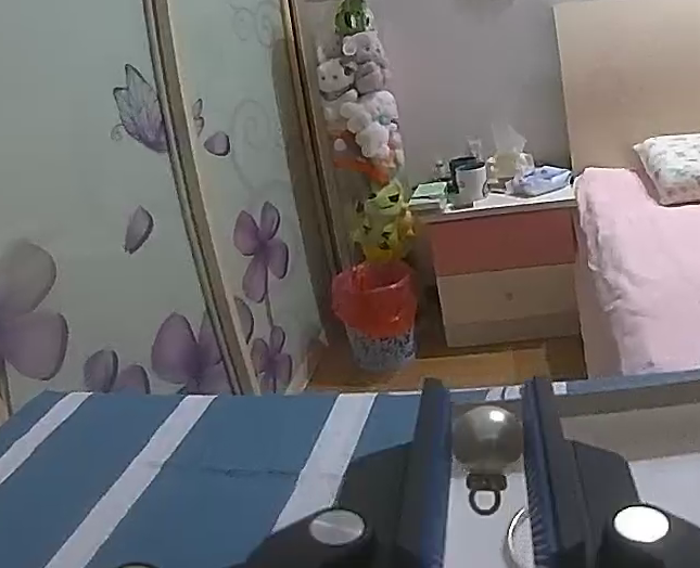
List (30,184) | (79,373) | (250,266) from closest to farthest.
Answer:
(30,184), (79,373), (250,266)

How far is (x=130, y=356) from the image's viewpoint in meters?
1.306

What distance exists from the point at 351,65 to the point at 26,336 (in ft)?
4.469

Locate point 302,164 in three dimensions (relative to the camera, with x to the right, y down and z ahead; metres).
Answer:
(-0.167, -0.401, 2.238)

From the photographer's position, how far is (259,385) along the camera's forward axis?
1.781 meters

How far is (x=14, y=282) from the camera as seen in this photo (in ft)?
3.284

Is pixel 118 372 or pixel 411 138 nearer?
pixel 118 372

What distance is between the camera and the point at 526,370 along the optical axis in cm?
186.2

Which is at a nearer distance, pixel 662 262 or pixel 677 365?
pixel 677 365

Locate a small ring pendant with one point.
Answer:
(485, 490)

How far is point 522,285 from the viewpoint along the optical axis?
6.416ft

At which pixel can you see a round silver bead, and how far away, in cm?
(487, 436), 11.5 cm

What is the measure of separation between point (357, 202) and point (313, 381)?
608mm

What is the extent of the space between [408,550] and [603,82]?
2.136m

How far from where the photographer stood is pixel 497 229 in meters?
1.916

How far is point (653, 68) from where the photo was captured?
74.09 inches

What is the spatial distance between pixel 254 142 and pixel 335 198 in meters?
0.539

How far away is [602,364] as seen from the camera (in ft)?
4.262

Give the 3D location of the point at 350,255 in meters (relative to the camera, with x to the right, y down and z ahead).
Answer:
(-0.001, -0.103, 2.398)
